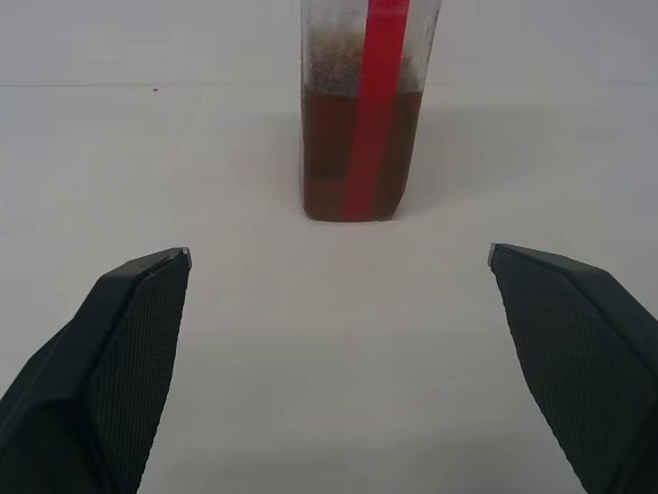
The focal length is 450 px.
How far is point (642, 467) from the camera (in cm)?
6.0
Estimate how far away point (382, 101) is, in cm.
15.8
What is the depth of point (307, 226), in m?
0.182
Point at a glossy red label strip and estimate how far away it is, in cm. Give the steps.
Location: (388, 42)
Edges: (360, 80), (397, 84)
Apparent span = sqrt((397 - 360)^2 + (84 - 80)^2) = 37 px
Actual span: about 1.3 cm
Distance = focal length * actual span / apparent span = 450 * 1.3 / 37 = 15.8 cm
